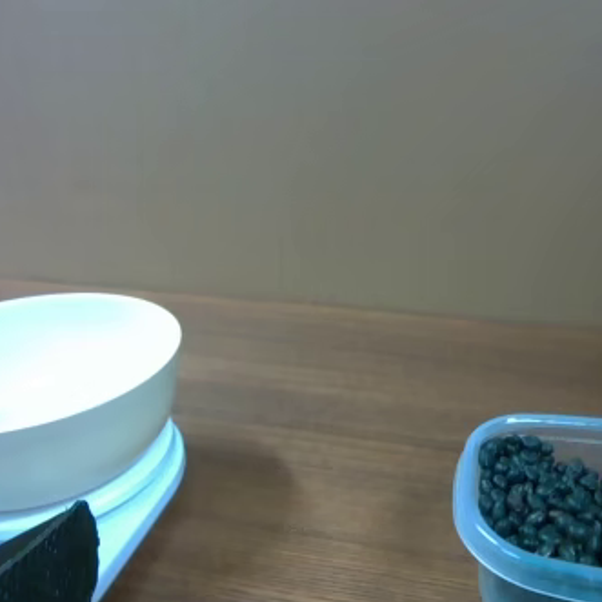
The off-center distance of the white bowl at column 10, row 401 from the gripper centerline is 246 millimeters left.
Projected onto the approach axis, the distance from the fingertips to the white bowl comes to 253 millimeters.
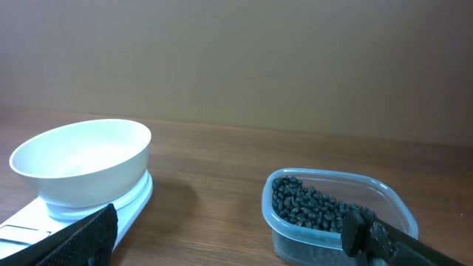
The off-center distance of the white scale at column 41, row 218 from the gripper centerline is 249 millimeters left.
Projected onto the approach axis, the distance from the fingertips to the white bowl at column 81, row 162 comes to 254 millimeters.
